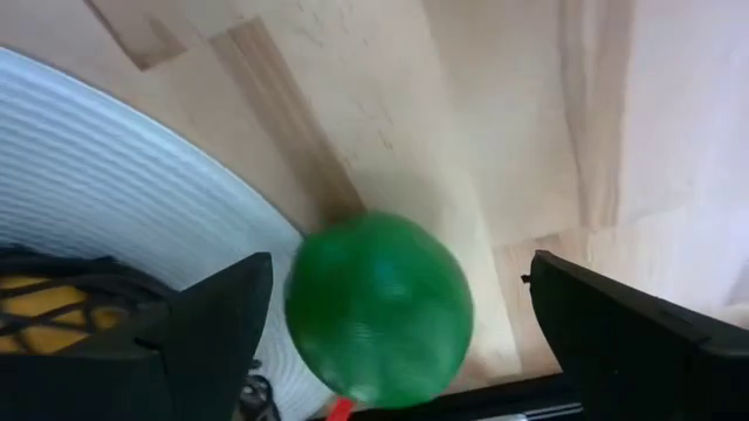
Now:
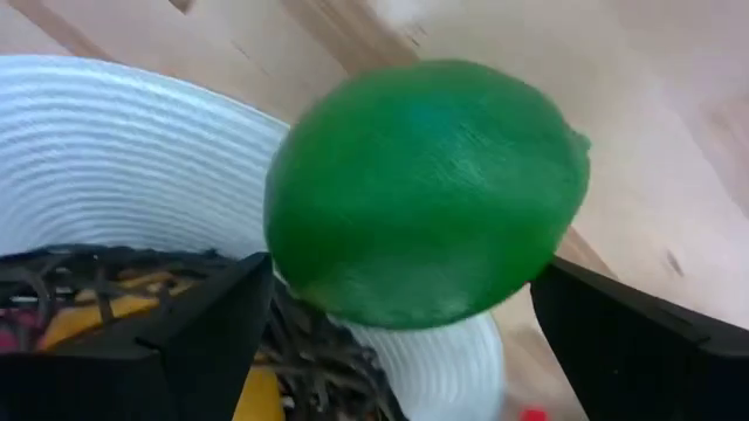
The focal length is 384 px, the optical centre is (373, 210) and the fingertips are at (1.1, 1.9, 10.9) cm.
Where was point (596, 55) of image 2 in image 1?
[458, 198]
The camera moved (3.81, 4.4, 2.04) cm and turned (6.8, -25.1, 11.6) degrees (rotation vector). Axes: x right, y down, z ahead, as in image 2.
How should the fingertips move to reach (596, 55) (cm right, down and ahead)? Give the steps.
Same point in image 1: (458, 198)
Lens distortion: small
Without the rotation = (458, 198) rotated by (-6.8, 25.1, -11.6) degrees = (667, 206)
Shift in y = 206 - 55 = 151 px
Pixels from centre = 206 - 210 = -4 px
Depth = (focal length * move down - pixels from centre * move ahead) / shift = (384 * 4.4 - (-4) * 2.04) / 151 = (1689.6 - (-8.16)) / 151 = 1697.76 / 151 = 11.2 cm
Right of the camera = (x - centre x) * depth / focal length = (596 - 373) * 11.2 / 384 = 6.5 cm
Down from the camera = (y - centre y) * depth / focal length = (55 - 210) * 11.2 / 384 = -4.5 cm
From the fingertips = (right, down, depth) - fingertips = (6.5, -4.5, 11.2) - (1.1, 1.9, 10.9) = (5.4, -6.4, 0.3) cm
Is that point where the fingertips would close? no
